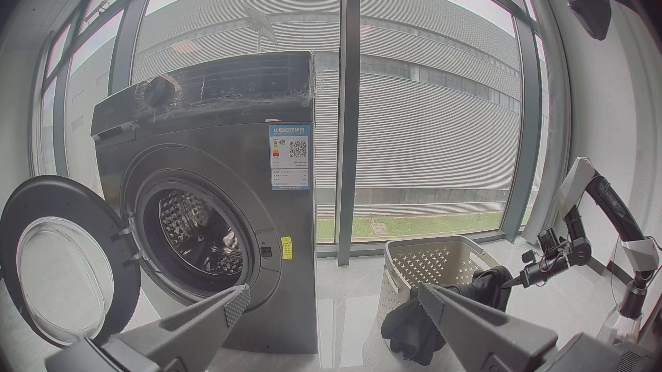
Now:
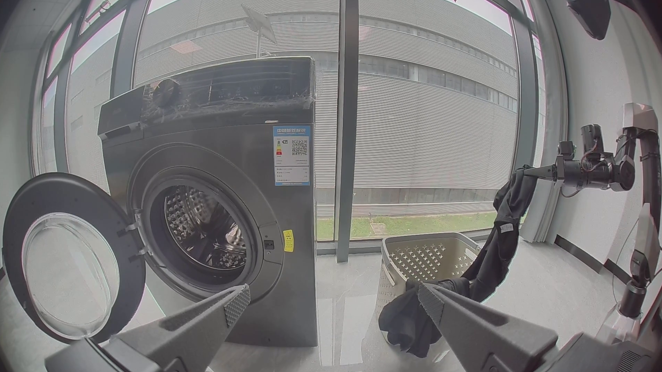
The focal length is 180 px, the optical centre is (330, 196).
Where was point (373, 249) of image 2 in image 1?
[374, 251]
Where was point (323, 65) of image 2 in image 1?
[324, 65]
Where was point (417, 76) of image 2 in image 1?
[418, 76]
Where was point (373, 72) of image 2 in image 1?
[374, 72]
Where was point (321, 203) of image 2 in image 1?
[321, 203]
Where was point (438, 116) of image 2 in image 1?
[440, 116]
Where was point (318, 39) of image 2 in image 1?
[319, 39]
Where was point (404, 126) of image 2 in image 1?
[405, 126]
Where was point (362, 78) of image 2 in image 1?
[363, 78]
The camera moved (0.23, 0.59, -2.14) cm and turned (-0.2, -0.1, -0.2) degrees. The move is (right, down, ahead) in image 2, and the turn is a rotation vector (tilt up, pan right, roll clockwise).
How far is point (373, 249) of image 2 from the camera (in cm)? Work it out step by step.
Same point in image 1: (374, 251)
Lens distortion: small
Corrected for the turn = (374, 251) rotated by (0.2, 0.1, 0.2) degrees = (374, 250)
Shift in x = 374 - 373 = 1 px, too small to triangulate
Depth: about 110.5 cm
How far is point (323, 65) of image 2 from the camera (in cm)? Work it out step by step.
Same point in image 1: (324, 65)
Lens distortion: too large to triangulate
Depth: about 80.2 cm
